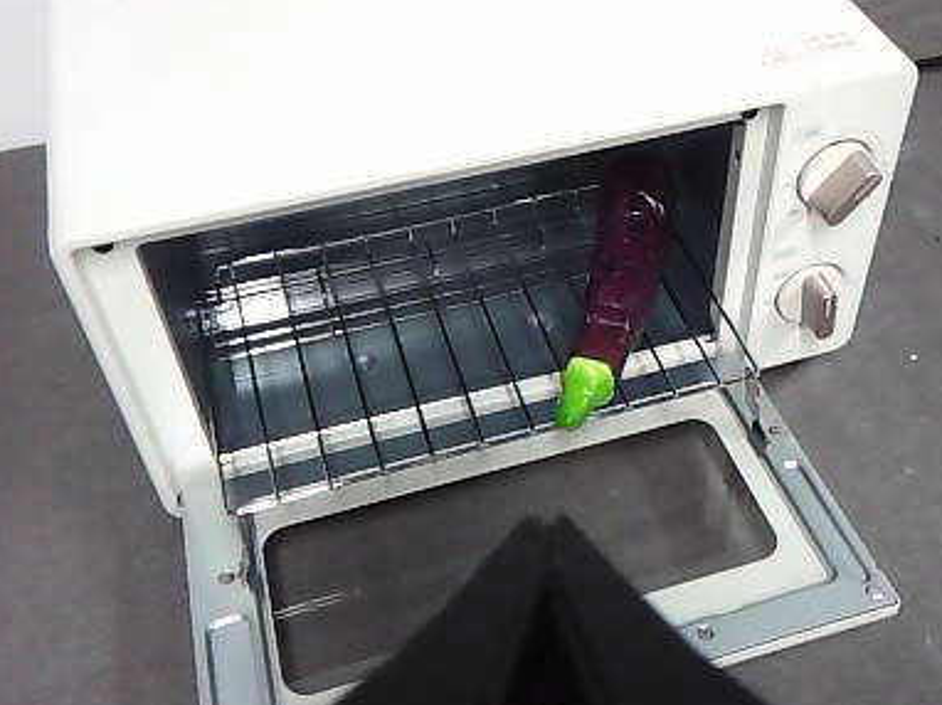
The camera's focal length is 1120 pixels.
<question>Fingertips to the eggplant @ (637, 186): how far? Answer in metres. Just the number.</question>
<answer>0.43</answer>
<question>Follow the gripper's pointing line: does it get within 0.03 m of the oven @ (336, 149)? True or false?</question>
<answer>false</answer>
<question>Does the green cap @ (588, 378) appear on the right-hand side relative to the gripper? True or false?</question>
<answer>true</answer>
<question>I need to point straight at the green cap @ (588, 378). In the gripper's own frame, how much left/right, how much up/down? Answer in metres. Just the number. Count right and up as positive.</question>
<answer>(0.02, -0.12)</answer>
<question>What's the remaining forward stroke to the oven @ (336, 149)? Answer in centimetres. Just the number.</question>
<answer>33</answer>
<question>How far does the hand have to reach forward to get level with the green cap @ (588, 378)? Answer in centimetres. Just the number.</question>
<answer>35</answer>
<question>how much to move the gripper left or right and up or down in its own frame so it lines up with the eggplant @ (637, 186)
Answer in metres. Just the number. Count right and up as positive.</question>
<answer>(0.04, -0.05)</answer>
